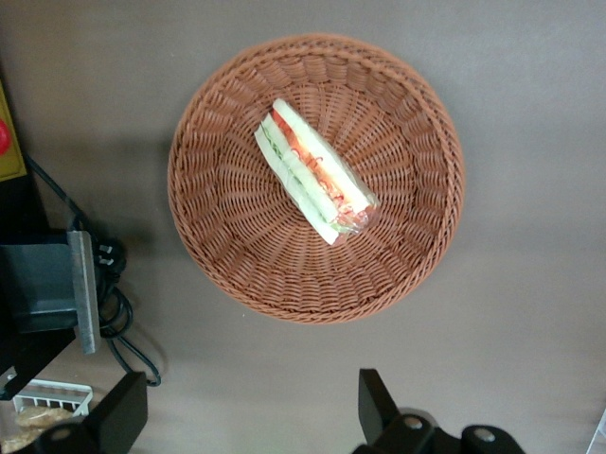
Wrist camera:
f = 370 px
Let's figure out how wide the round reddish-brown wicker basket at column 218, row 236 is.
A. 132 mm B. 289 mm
B
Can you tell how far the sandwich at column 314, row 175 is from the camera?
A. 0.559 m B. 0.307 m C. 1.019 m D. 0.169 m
B
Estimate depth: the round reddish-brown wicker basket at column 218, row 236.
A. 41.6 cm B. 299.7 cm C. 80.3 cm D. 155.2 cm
A
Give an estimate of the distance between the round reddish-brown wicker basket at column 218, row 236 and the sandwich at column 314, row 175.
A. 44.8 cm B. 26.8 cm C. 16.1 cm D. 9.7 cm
C
